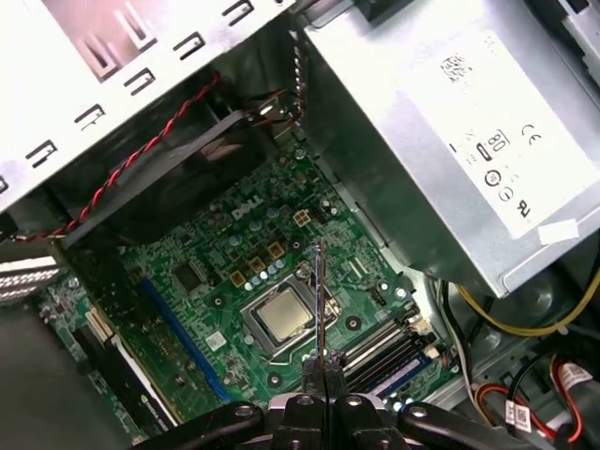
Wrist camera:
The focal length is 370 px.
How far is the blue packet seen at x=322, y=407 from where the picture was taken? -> This photo doesn't show any blue packet.
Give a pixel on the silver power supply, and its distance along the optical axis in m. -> x=450, y=141, 0.148 m
